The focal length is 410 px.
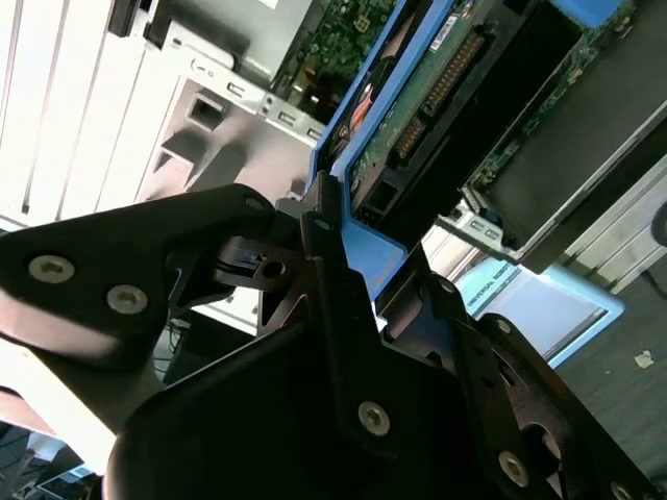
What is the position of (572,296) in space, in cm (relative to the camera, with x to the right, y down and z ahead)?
(31.1, 6.4, 53.0)

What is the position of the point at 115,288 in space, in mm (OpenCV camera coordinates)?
(-37, 7, 70)

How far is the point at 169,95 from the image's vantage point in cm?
43.6

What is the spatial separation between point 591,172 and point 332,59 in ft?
0.81

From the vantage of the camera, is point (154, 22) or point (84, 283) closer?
point (84, 283)

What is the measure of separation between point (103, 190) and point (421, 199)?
478mm

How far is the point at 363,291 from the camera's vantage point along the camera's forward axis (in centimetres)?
9.6

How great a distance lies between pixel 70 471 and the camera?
1.76m

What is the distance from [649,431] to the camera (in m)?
2.01

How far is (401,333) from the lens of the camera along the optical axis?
128mm

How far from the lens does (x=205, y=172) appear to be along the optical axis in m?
0.39

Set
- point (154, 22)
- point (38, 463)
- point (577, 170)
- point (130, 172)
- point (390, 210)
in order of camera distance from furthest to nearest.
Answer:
point (38, 463) → point (130, 172) → point (577, 170) → point (154, 22) → point (390, 210)

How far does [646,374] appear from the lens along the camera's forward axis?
71.13 inches

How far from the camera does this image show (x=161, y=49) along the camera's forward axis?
257 millimetres

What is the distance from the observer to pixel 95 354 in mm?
65

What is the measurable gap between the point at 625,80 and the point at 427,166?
1.026 feet

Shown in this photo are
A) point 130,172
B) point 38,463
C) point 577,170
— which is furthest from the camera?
point 38,463

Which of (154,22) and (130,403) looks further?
(154,22)

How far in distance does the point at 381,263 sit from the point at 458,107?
5.3 centimetres

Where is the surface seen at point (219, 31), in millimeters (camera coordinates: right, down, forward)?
(-72, -137, 261)

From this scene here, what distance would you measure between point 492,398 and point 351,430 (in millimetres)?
38

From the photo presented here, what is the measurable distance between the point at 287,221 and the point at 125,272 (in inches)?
2.07

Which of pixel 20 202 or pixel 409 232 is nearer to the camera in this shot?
pixel 409 232
